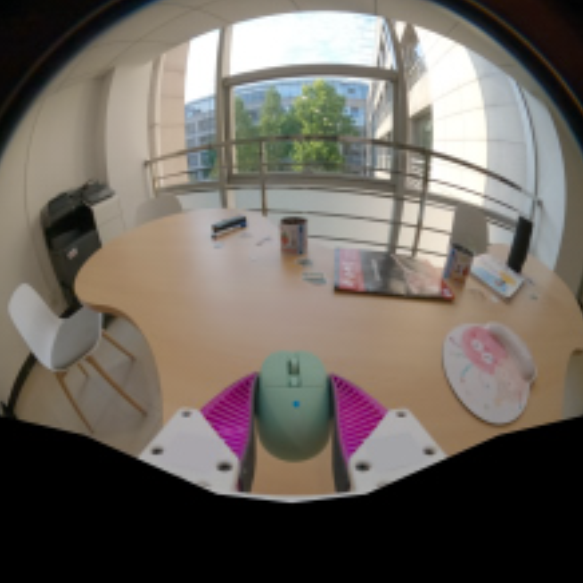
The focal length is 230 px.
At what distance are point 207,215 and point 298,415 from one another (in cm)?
107.3

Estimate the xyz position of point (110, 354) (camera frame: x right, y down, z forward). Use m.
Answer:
(-1.299, 0.453, 1.253)

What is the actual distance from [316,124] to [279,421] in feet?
6.419

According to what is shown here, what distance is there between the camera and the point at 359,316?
40.2 centimetres

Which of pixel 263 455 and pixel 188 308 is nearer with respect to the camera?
pixel 263 455

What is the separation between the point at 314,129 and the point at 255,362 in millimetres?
1832

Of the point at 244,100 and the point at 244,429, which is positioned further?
the point at 244,100

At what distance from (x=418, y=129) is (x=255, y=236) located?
1681mm

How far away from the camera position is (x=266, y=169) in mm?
1799

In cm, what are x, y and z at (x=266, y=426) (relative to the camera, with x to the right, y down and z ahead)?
(-1.4, 7.5, 11.4)

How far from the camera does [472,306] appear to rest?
0.410m

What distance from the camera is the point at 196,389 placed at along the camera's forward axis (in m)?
0.281

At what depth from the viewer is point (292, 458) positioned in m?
0.111

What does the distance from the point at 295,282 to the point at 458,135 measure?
2014 mm

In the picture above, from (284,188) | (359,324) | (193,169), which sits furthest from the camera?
(193,169)

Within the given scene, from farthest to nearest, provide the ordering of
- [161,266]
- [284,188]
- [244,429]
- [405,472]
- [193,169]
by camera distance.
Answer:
[193,169] > [284,188] > [161,266] > [244,429] > [405,472]

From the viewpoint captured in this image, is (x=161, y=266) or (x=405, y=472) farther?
(x=161, y=266)

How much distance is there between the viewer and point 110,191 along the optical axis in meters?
1.289

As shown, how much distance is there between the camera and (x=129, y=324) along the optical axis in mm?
1527

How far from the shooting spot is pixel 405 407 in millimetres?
249

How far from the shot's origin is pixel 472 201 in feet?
4.740

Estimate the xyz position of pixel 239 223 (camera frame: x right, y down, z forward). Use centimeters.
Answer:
(-18.8, -24.6, 80.6)

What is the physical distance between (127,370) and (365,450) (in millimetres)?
1608
